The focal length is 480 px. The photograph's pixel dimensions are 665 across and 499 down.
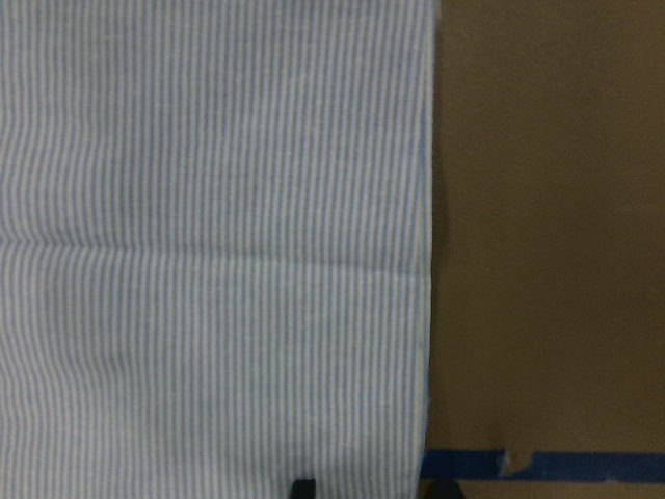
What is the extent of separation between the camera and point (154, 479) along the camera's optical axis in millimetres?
149

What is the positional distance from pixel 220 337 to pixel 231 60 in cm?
8.0

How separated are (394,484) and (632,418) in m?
0.07

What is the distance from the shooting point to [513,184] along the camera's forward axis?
0.14 meters

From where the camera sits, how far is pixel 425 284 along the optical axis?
140 mm

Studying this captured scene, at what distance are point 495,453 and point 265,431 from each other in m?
0.07

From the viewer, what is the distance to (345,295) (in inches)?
5.53

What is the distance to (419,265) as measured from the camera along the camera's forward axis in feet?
0.46

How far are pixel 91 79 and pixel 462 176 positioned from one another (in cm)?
10.9

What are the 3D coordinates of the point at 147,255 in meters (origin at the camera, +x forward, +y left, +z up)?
(0.142, 0.055, -0.002)

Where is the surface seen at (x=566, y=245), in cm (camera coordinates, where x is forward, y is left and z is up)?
(13.9, -6.7, 0.1)

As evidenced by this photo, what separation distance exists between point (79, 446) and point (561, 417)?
14.8 centimetres

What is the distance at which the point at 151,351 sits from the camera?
0.471ft

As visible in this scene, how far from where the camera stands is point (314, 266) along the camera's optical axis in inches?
5.52

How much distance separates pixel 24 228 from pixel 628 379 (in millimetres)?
185

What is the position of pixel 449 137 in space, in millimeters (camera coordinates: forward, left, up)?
(136, -33, 31)

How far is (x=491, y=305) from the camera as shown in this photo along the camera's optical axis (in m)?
0.14

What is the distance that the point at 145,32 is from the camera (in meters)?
0.13
